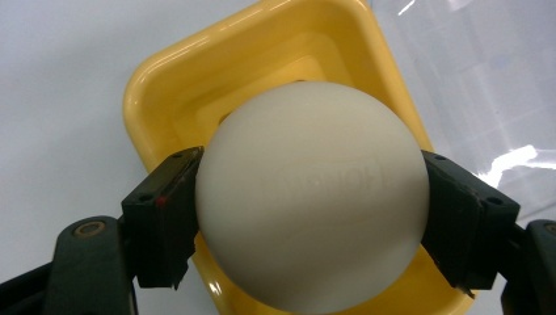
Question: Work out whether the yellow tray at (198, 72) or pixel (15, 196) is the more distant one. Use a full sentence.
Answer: From the camera's viewpoint, the farther of the yellow tray at (198, 72) and pixel (15, 196) is pixel (15, 196).

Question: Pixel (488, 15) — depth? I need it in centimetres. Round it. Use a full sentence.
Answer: Pixel (488, 15) sits 13 cm from the camera.

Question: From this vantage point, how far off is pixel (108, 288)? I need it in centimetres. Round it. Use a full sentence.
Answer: Pixel (108, 288) appears at a camera distance of 5 cm.

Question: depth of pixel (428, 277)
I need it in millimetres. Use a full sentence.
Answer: Looking through the camera, pixel (428, 277) is about 112 mm away.

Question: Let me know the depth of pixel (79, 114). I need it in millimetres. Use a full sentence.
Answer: Pixel (79, 114) has a depth from the camera of 134 mm.

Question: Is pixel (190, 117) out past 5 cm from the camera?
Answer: yes

